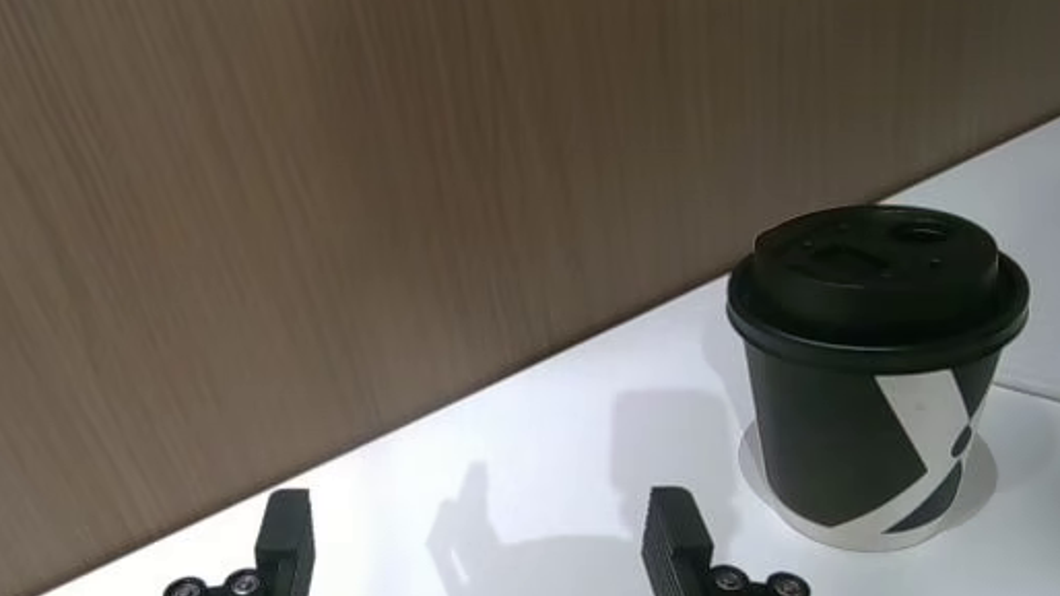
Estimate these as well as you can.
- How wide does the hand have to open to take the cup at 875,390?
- Maybe 8.1 centimeters.
